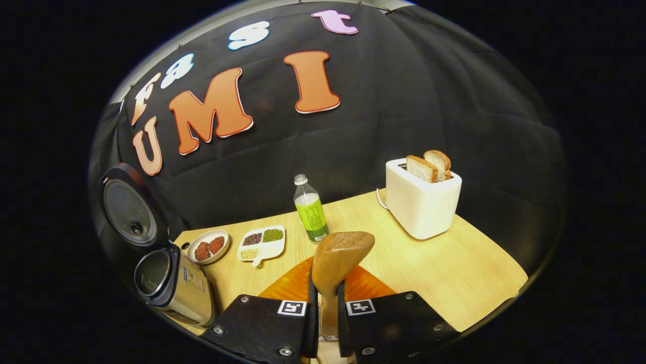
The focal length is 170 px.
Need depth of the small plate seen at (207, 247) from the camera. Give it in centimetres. about 44.7 cm
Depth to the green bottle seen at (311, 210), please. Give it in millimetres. about 365 mm
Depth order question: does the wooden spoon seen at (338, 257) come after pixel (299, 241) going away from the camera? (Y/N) N
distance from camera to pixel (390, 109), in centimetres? about 52.8 cm
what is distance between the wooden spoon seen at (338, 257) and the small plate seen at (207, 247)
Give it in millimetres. about 613 mm
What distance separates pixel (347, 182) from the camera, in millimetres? about 636 mm
